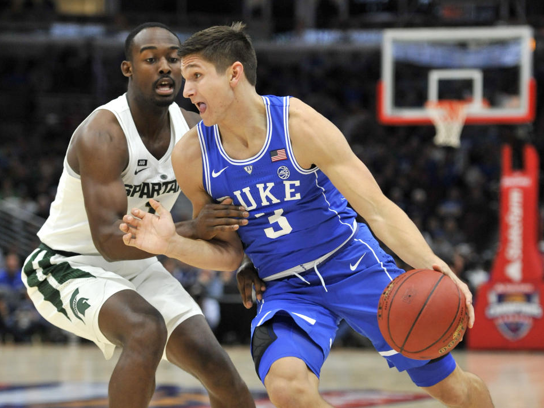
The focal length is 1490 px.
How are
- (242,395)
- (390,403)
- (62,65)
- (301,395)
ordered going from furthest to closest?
(62,65) > (390,403) > (242,395) > (301,395)

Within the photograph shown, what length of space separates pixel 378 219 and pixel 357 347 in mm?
16576

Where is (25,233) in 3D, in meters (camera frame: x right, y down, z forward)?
(-4.50, 0.54, 27.20)

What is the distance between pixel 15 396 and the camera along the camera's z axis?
43.5ft

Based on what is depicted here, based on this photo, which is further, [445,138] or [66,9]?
[66,9]

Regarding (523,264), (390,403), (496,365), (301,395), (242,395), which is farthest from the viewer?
(523,264)

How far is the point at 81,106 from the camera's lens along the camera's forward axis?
39.1 meters

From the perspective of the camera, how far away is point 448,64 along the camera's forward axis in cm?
2511

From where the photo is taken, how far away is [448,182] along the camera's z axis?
32437 mm

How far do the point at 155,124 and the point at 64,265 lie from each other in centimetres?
90

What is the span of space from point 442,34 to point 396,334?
1681cm

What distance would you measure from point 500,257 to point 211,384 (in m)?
14.9

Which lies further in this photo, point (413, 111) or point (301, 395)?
point (413, 111)

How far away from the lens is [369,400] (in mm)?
12687

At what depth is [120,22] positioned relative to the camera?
122ft

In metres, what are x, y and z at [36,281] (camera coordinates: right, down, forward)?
(-1.27, 0.42, 8.02)

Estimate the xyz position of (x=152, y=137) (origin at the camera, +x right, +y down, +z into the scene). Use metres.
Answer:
(-0.64, -0.36, 8.02)

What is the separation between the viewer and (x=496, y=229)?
29687 millimetres

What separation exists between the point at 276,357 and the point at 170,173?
184cm

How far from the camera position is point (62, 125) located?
124 ft

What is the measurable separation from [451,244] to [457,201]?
11.7ft

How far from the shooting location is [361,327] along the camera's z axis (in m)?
7.11

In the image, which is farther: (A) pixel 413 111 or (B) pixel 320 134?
(A) pixel 413 111
